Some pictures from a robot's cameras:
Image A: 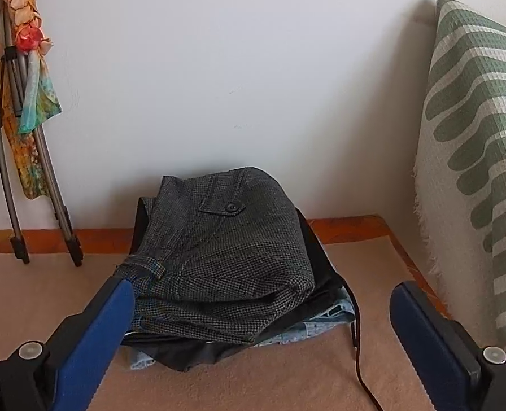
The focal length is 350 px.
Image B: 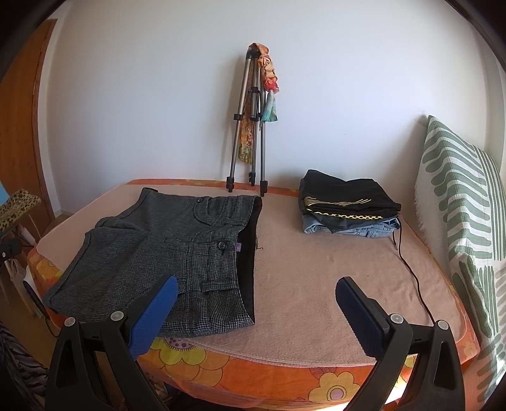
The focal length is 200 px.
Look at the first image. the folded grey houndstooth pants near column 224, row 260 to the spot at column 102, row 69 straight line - 13.7 inches
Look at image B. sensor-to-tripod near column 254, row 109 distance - 20.9 inches
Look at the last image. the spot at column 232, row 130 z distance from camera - 25.2 inches
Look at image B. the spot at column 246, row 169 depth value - 27.4 inches
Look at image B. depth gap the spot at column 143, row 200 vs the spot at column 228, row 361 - 13.0 inches
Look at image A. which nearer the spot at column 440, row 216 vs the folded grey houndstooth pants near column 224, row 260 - The folded grey houndstooth pants near column 224, row 260
